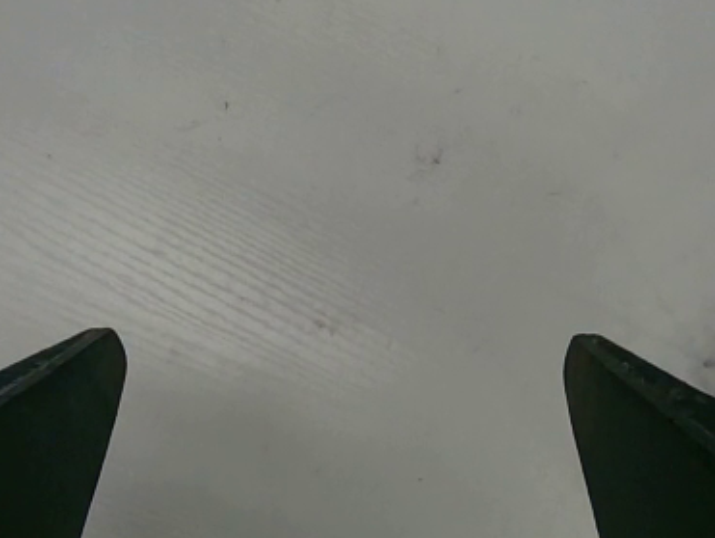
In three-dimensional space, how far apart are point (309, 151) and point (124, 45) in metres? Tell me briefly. The distance of point (309, 151) from point (124, 45) is about 0.088 m.
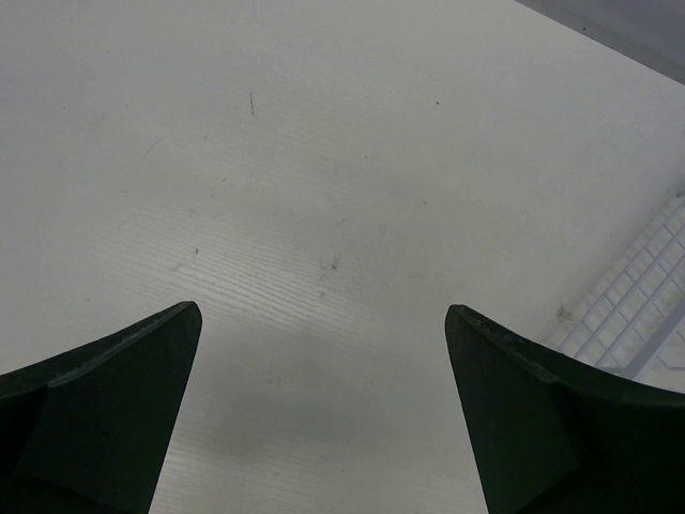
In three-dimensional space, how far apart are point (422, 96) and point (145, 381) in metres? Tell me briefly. The distance of point (422, 96) from point (145, 381) is about 0.304 m.
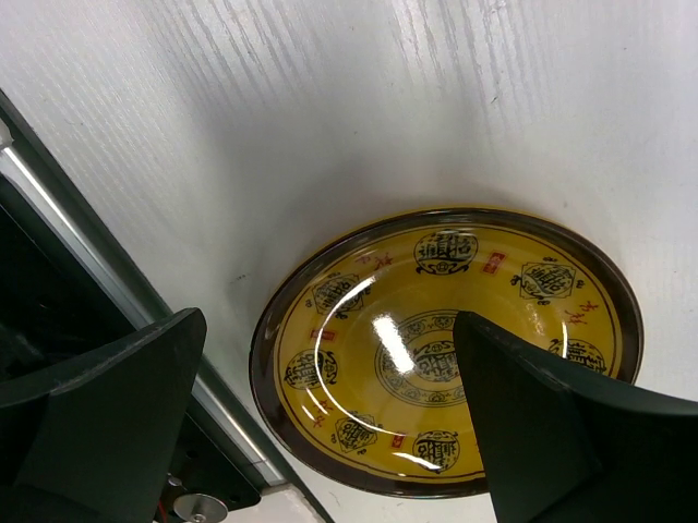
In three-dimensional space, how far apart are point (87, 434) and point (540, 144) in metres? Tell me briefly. The distance of point (87, 434) from point (540, 144) is about 0.145 m.
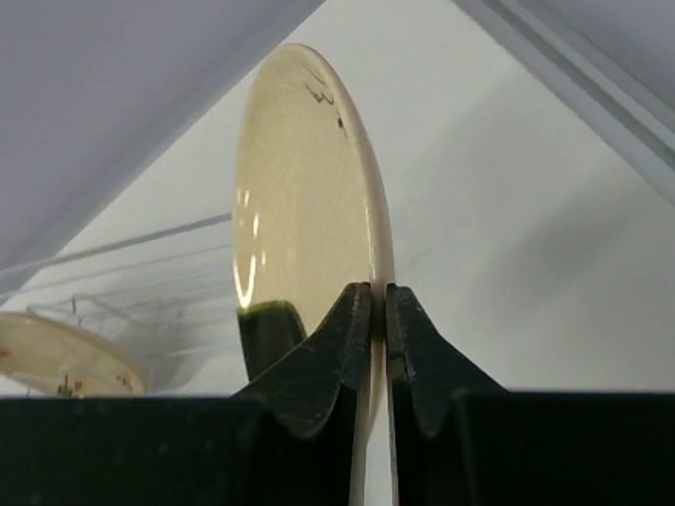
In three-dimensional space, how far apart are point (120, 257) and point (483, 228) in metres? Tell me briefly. The distance of point (120, 257) from point (483, 228) is about 0.386 m.
